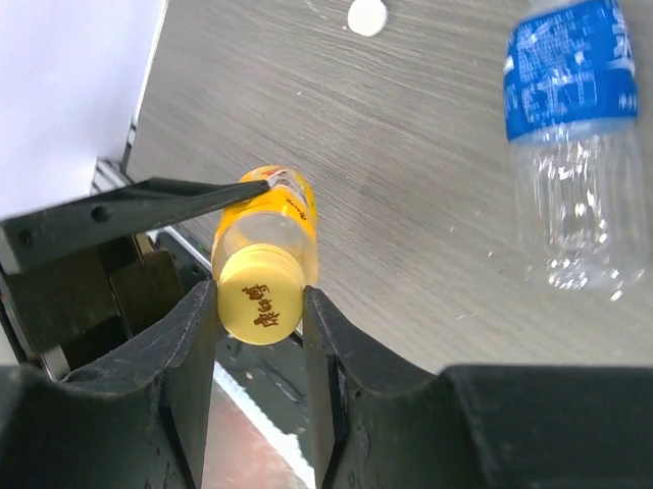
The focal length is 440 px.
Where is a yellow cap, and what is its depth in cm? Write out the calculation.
Pixel: (261, 280)
Endpoints: (261, 245), (261, 344)
Span in pixels = 344 - 245 = 99 px
Physical span ≈ 3.3 cm
Depth = focal length · physical span / span in pixels = 440 · 3.3 / 99 = 14.7 cm
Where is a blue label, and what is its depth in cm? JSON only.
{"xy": [570, 65], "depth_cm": 24.6}
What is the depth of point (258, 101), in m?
0.484
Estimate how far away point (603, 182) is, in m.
0.282
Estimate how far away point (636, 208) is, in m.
0.273
